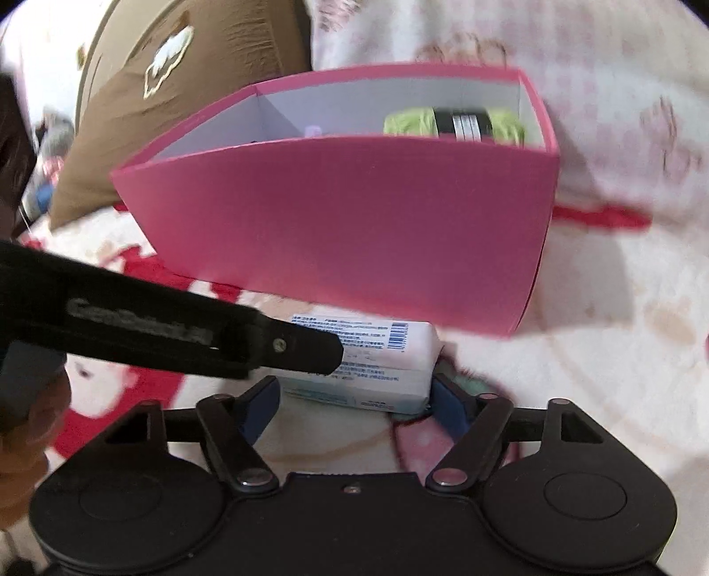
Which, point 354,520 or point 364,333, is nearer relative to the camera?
point 354,520

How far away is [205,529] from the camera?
0.041 metres

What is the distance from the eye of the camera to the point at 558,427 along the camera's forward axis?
0.067 metres

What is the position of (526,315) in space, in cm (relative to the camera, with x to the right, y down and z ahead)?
(10.2, 0.5, 17.6)

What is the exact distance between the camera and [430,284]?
0.159m

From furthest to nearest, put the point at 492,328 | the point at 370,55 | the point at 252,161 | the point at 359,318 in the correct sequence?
the point at 370,55 → the point at 359,318 → the point at 492,328 → the point at 252,161

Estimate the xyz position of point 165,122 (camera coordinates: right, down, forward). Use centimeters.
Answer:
(-26.9, -26.7, 36.4)

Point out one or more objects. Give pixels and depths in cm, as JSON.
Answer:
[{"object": "pink box", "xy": [354, 221], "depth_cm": 14.7}, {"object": "brown cushion", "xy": [199, 89], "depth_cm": 33.5}]

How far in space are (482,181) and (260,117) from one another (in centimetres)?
32.1

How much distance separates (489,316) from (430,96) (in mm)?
219

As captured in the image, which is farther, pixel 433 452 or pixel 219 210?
pixel 219 210

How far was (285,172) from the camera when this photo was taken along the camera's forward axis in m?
0.138

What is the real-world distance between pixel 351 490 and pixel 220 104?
1.160ft

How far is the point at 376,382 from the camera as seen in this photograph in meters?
0.127

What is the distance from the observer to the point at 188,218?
19.3cm

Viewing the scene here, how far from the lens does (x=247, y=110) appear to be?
12.13 inches

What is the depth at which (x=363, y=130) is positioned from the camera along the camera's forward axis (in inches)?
11.88

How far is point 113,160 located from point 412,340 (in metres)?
0.567
